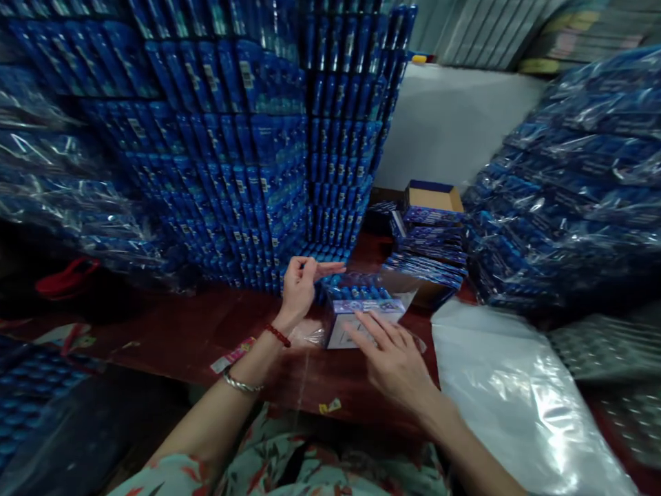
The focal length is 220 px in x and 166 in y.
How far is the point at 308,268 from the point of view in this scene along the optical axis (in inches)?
13.10

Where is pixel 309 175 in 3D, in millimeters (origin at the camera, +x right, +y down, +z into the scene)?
(-44, -201, 452)

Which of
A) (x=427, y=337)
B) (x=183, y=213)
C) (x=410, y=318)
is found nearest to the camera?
(x=183, y=213)

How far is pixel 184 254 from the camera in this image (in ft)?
1.61

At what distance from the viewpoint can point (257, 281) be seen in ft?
1.74

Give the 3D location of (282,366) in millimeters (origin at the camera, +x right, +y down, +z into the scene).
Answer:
(-96, 311, 433)

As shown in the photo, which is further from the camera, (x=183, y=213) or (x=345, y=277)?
(x=345, y=277)

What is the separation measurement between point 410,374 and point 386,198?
0.84 meters

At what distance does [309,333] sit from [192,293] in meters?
0.31

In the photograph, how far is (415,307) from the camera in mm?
606

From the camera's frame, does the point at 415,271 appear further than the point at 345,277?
Yes

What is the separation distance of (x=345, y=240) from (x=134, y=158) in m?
0.45

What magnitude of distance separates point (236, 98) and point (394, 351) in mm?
424

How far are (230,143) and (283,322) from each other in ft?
1.04

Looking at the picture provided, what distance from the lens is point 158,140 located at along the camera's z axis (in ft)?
0.88

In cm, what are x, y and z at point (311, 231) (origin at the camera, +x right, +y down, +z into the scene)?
(-5.2, -6.0, 58.3)

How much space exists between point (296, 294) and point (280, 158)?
0.861ft

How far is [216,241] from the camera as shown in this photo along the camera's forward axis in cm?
42.5

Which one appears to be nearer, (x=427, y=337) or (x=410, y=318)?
(x=427, y=337)

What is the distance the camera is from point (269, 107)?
0.25 metres

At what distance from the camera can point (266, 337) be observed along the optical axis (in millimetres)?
294

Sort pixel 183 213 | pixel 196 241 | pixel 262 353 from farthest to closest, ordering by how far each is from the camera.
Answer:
pixel 196 241 → pixel 183 213 → pixel 262 353

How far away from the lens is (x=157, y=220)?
0.39 m
